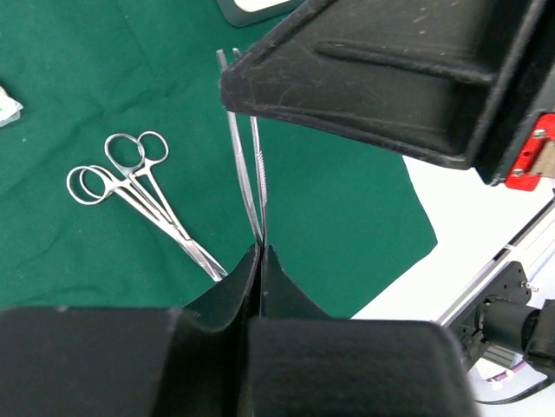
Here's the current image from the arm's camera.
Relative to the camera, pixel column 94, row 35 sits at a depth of 268 mm.
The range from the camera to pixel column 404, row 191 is 414 mm.
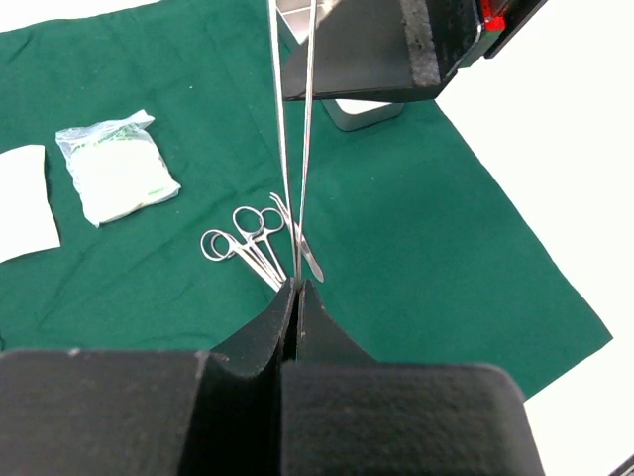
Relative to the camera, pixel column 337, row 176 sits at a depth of 416 mm.
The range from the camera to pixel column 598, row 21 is 555 mm.
